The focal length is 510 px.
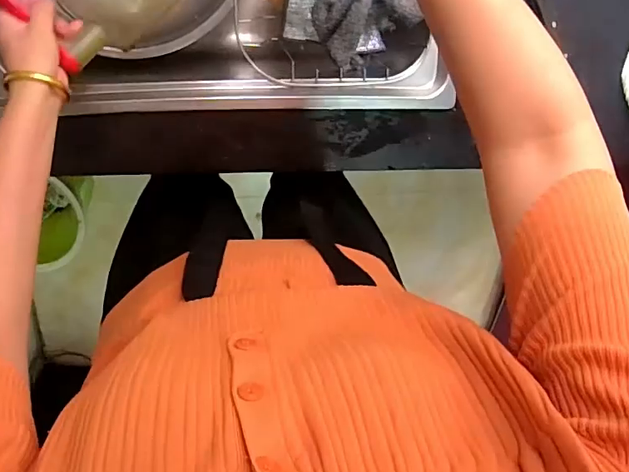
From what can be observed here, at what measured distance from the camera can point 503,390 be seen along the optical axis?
243mm

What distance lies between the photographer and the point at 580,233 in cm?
23.9

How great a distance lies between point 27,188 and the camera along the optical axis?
1.178ft

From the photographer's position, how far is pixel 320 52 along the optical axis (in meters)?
0.63

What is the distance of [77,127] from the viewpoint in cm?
62.7

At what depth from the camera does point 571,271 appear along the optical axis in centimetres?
23.2

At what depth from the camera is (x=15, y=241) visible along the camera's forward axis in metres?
0.34

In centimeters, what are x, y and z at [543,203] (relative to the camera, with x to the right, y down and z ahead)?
(13.0, -1.4, 26.7)

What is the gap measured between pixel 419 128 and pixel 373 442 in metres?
0.44

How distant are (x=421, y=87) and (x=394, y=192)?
2.945ft

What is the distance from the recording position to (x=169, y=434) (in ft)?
0.76

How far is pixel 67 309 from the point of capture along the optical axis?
142.2 cm

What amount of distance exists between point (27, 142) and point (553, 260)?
1.251 ft

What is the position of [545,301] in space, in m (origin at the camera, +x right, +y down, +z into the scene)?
(0.119, 0.035, 0.240)

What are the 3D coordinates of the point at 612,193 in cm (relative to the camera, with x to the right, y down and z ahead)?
(16.9, -1.7, 25.0)
